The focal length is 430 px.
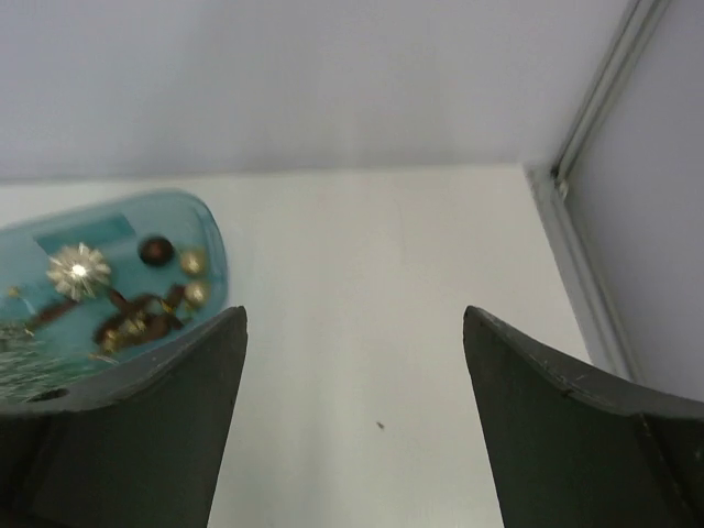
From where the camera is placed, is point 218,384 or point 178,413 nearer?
point 178,413

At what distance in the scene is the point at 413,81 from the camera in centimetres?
62.8

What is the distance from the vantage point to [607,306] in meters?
0.608

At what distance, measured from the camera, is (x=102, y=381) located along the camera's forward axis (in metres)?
0.084

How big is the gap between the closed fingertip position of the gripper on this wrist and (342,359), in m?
0.420

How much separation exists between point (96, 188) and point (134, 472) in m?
0.805

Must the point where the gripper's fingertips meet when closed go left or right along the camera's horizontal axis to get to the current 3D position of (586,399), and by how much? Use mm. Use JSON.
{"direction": "right", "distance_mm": 39}

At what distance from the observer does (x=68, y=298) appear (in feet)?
1.974

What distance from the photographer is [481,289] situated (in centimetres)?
60.7

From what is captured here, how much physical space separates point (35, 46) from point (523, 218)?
2.419ft

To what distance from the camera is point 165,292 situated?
0.613 m

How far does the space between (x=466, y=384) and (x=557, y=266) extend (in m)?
0.236

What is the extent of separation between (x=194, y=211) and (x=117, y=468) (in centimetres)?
57.7

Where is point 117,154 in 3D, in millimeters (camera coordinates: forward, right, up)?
(732, -411, 192)

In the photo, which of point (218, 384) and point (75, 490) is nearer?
point (75, 490)

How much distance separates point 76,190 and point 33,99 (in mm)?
156

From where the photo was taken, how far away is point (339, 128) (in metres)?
0.694

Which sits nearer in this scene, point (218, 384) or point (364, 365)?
point (218, 384)

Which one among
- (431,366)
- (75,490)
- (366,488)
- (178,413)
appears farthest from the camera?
(431,366)

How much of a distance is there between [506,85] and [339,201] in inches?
12.14

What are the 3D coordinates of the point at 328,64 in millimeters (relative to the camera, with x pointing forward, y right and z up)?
(603, -40, 285)

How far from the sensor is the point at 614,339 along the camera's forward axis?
58.0 cm

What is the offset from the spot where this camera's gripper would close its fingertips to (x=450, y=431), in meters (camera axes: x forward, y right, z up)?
(0.353, 0.111, -0.177)

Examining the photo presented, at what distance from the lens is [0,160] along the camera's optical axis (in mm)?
738

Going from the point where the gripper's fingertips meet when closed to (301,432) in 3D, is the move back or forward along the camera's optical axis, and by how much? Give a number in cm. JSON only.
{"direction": "forward", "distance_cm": 35.7}

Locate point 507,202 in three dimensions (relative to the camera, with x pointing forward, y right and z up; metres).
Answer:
(0.698, 0.245, 0.104)

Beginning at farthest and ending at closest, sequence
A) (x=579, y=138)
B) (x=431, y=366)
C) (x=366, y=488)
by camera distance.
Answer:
(x=579, y=138)
(x=431, y=366)
(x=366, y=488)
